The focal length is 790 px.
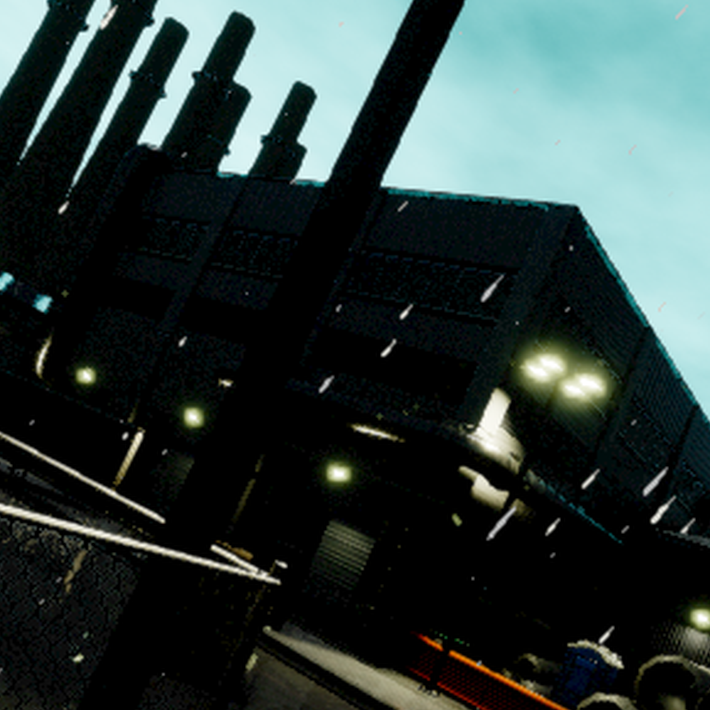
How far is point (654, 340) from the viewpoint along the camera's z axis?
1202 inches

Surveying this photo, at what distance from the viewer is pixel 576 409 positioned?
27472 millimetres

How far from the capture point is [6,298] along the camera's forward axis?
202ft

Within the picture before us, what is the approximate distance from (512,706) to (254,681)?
8.06 metres

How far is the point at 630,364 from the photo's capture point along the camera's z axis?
29786 millimetres

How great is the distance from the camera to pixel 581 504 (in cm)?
2883

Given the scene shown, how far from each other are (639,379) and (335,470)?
13.4m

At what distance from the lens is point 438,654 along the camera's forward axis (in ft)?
70.3

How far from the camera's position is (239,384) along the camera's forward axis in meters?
3.96

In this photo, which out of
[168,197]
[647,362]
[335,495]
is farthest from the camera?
[168,197]

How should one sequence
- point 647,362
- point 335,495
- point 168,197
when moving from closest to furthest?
point 335,495
point 647,362
point 168,197

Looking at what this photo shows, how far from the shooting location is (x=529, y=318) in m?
23.9

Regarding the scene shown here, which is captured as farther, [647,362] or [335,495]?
[647,362]

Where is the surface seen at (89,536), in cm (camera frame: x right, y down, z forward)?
(-94, 68, 296)

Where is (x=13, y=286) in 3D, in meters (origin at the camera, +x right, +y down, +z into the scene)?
(-25.96, -4.63, 67.82)

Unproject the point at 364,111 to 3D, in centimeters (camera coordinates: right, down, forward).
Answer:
(9, -119, 427)

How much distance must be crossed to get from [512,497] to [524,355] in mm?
4730

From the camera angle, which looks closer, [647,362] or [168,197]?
[647,362]

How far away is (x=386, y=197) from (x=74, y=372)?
1695cm

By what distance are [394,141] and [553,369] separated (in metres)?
19.4

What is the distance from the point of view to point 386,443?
25201 millimetres

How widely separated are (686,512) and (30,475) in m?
30.9

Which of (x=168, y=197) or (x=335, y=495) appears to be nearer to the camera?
(x=335, y=495)
